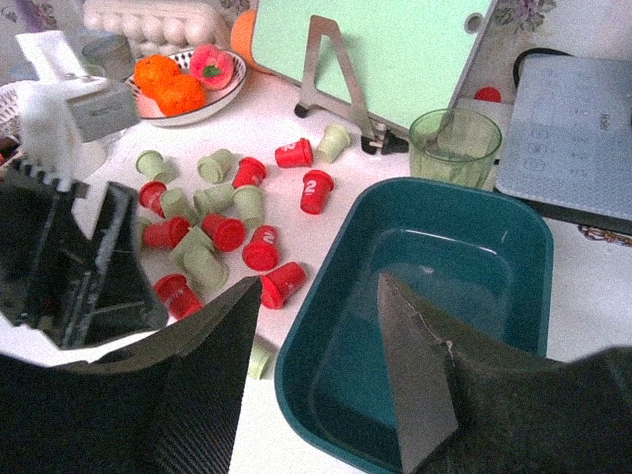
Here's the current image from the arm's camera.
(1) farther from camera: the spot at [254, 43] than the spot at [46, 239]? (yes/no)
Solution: Yes.
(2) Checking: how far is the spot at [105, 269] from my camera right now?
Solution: 22.4 cm.
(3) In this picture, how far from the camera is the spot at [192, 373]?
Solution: 7.7 cm.
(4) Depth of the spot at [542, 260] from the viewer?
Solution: 29.5 cm.
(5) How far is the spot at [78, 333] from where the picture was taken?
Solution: 22.5 cm.
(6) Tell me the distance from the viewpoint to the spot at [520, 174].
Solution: 37.3 cm.
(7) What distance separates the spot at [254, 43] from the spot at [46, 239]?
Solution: 48.0 cm.
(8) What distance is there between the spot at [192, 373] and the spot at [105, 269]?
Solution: 17.8 cm.
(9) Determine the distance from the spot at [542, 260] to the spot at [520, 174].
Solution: 11.3 cm.
